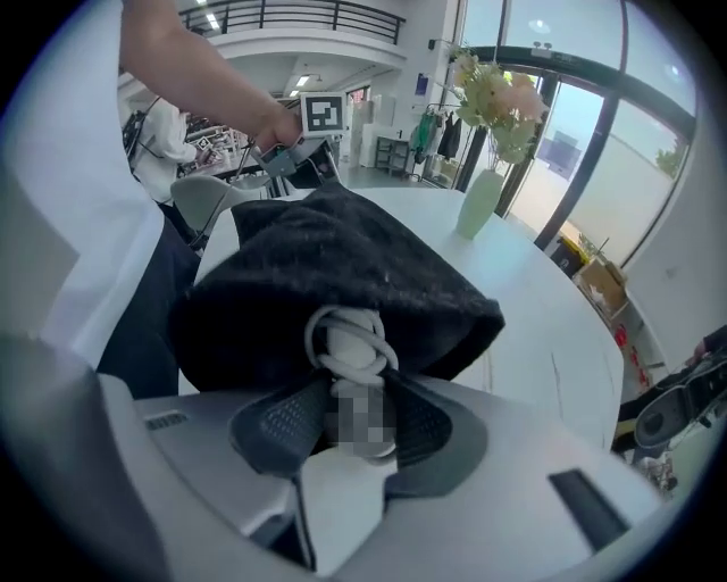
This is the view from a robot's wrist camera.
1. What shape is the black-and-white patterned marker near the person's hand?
Square
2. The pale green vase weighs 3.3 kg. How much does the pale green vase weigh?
The pale green vase weighs 3.3 kg.
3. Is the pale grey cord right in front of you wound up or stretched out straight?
The cord is wound up in loops.
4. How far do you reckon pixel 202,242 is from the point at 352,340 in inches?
I get 49.5in.
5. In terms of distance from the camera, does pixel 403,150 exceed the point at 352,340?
yes
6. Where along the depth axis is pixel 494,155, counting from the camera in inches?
About 7.7in.
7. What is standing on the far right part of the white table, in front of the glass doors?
A vase of flowers
